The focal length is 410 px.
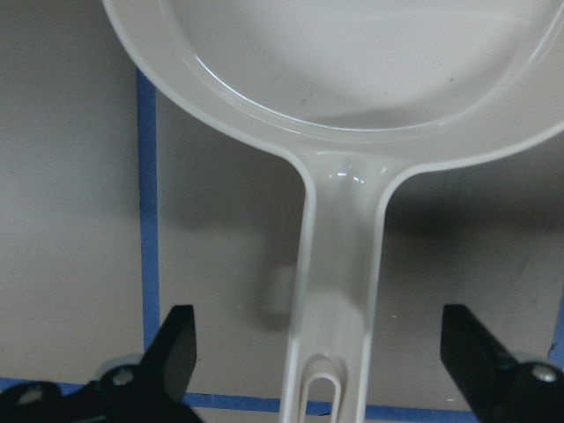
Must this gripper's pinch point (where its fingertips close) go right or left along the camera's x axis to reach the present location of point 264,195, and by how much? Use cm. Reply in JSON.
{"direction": "left", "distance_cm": 2.5}

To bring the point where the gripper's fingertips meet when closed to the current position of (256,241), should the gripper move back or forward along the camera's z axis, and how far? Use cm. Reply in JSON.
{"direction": "forward", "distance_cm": 6.9}

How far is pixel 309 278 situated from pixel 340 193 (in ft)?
0.117

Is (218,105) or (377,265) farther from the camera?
(218,105)

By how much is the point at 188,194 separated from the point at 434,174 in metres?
0.133

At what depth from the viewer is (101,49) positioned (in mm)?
209

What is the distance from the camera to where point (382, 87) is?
0.206 m

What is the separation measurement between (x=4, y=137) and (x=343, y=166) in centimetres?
18.4

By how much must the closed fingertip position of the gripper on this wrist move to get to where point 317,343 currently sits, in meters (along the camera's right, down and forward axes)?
(0.000, 0.013, 0.001)

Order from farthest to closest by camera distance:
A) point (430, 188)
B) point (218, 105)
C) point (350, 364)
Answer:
point (430, 188)
point (218, 105)
point (350, 364)

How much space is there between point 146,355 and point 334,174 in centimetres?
9.4

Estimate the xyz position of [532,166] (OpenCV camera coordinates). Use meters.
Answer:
(0.128, -0.023, 0.216)

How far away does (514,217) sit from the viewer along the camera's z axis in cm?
22.2

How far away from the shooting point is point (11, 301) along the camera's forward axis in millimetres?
241

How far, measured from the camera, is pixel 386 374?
244 millimetres

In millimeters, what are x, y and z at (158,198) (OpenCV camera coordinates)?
(-72, -6, 225)

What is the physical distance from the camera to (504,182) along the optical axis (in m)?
0.218

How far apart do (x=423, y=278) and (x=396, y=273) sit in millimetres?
16

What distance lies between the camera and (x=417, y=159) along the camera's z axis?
0.173 m

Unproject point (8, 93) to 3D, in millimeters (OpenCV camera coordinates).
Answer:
(-148, -61, 215)

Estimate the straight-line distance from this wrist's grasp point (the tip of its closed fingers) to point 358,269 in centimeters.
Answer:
2.2

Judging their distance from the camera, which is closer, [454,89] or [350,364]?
[350,364]

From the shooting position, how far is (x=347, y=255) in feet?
0.530

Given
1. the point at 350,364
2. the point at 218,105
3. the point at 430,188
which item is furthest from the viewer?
the point at 430,188

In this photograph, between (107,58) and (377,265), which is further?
(107,58)

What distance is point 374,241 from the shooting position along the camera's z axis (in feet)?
0.533
